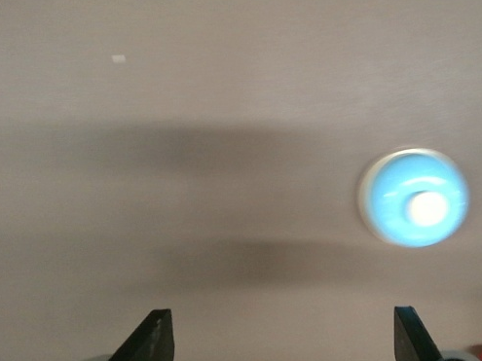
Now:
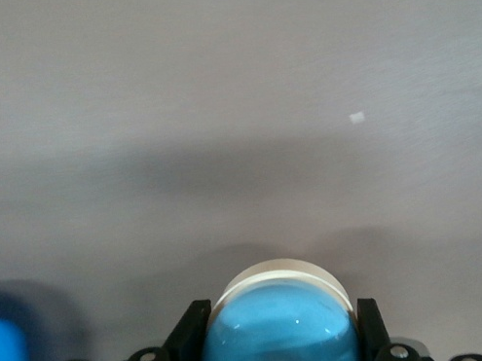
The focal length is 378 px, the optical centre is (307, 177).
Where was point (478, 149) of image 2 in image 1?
[219, 99]
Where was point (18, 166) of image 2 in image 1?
out of view
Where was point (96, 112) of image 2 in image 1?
out of view
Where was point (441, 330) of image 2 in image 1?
[176, 241]
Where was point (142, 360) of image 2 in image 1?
on the gripper
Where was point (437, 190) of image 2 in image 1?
[183, 126]
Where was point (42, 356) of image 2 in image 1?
out of view
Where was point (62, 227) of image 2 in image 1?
out of view
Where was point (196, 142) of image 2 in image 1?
out of view
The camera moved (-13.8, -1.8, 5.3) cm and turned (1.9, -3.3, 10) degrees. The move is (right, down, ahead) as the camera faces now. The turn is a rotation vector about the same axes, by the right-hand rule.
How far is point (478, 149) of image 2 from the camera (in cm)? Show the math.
In image 1: (219, 99)
Lens distortion: small
Corrected for the turn = (219, 99) rotated by (-1.9, 3.3, -10) degrees = (231, 127)
Disparity in x = 231 - 478 = -247 px
Pixels from centre = 231 - 307 = -76 px
Depth = (focal length * move right - pixels from centre * move ahead) / disparity = (378 * (-13.8) - (-76) * 5.3) / (-247) = (-5216.4 - (-402.8)) / (-247) = -4813.6 / (-247) = 19.5 cm
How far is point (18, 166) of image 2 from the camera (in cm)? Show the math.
In image 1: out of view, so can't triangulate
Depth by eye ≈ 20.2 cm
